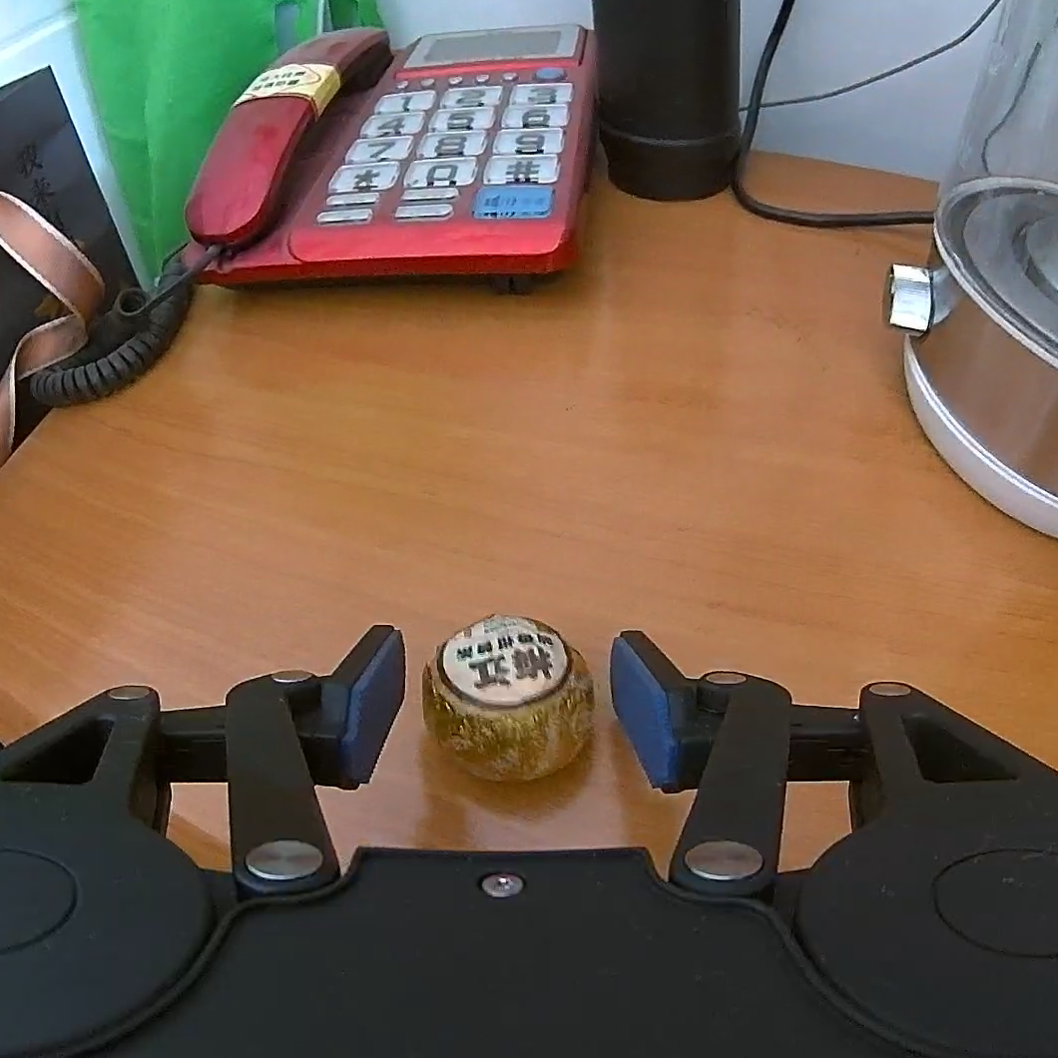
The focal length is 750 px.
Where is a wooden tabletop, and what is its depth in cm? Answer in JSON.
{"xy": [553, 443], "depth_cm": 25.4}
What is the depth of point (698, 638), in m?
0.197
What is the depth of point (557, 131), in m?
0.320
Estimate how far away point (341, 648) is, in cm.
20.8
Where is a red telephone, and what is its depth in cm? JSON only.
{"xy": [423, 164], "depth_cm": 31.6}
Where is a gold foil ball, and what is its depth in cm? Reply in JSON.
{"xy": [508, 710], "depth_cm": 15.3}
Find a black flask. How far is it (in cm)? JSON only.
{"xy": [658, 4], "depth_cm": 28.9}
